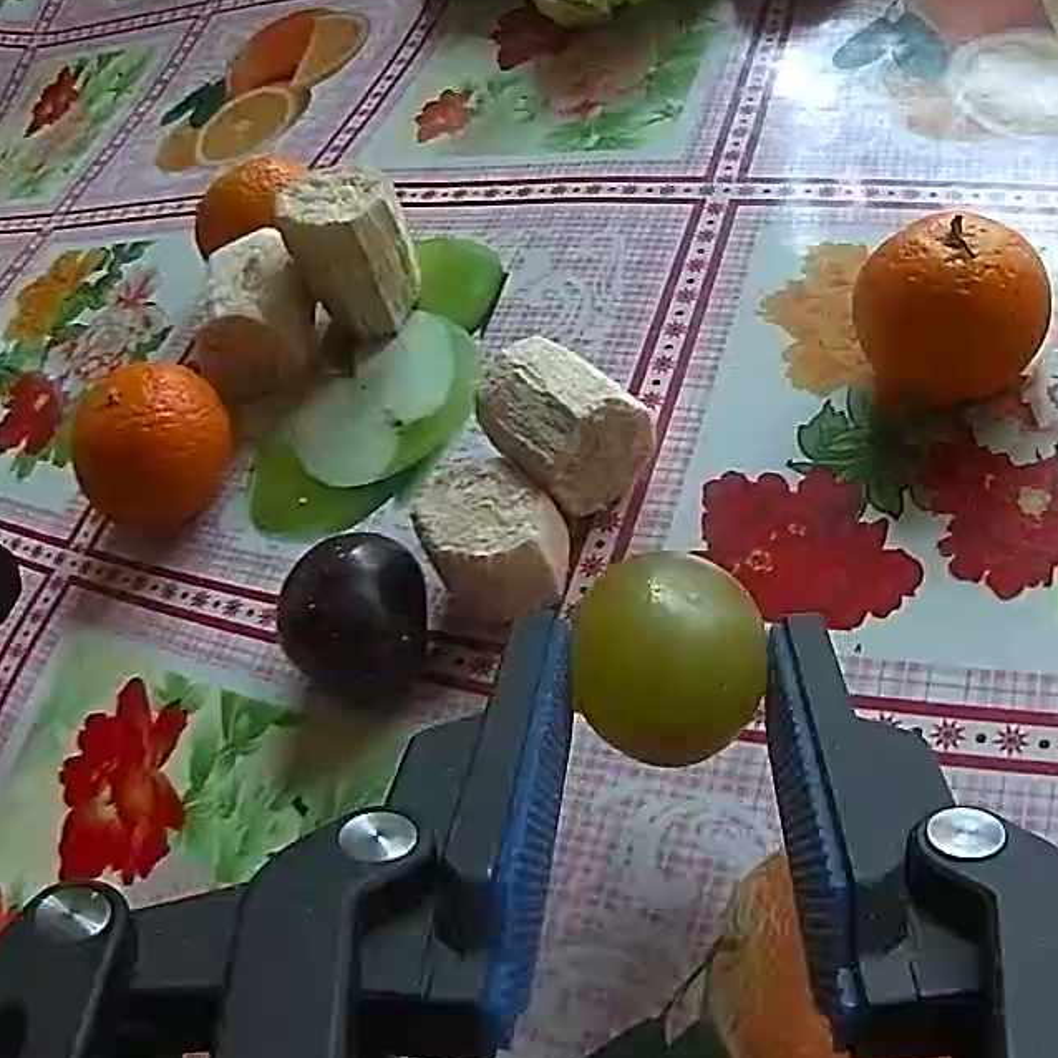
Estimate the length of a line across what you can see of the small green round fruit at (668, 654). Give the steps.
Physical size ≈ 2.6 cm
Endpoints: (668, 553), (668, 765)
Size in pixels = 765 - 553 = 212 px
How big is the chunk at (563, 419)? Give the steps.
Physical size ≈ 3.4 cm
Endpoints: (493, 355), (632, 484)
Size in pixels = sqrt((632 - 493)^2 + (484 - 355)^2) = 190 px
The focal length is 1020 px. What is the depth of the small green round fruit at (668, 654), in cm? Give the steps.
Depth = focal length * physical size / size in pixels = 1020 * 2.6 / 212 = 12.5 cm
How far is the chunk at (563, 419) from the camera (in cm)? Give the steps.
Depth = focal length * physical size / size in pixels = 1020 * 3.4 / 190 = 18.3 cm
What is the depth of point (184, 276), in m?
0.269
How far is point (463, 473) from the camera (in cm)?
17.3
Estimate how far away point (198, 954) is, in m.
0.064
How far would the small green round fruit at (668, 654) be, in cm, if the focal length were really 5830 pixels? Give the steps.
Depth = focal length * physical size / size in pixels = 5830 * 2.6 / 212 = 71.5 cm
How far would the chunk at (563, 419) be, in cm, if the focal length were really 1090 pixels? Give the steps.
Depth = focal length * physical size / size in pixels = 1090 * 3.4 / 190 = 19.5 cm
